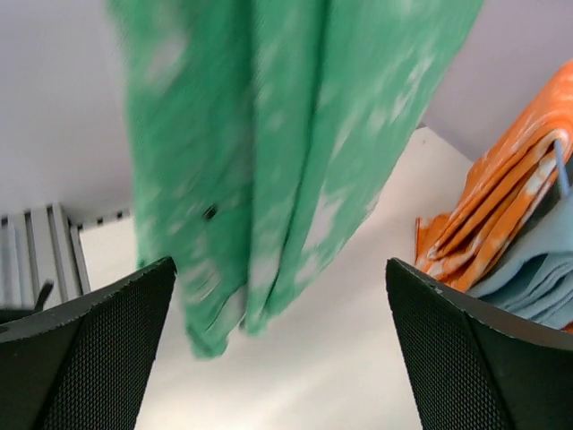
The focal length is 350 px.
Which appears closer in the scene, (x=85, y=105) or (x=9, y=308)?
(x=9, y=308)

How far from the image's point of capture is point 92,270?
18.67 inches

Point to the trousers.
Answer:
(269, 161)

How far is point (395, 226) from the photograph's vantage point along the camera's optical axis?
1.873 ft

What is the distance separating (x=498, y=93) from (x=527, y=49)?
80 mm

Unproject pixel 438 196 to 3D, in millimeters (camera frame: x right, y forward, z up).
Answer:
(271, 623, 38)

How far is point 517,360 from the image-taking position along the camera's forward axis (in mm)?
66

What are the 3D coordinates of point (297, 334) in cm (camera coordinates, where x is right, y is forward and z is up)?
(1.4, 43.9, -14.6)

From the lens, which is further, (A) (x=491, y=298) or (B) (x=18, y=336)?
(A) (x=491, y=298)

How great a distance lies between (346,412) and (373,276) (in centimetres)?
18.7

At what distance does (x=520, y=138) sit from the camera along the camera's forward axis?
340 mm

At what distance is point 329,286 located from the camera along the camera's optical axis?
0.49 metres

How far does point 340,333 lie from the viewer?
0.44 meters

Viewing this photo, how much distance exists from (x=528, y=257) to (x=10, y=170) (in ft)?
2.04

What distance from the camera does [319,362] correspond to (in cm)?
41.8

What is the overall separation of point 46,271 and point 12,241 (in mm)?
81

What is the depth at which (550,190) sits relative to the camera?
339 mm

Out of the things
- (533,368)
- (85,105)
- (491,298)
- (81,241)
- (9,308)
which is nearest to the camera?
(533,368)
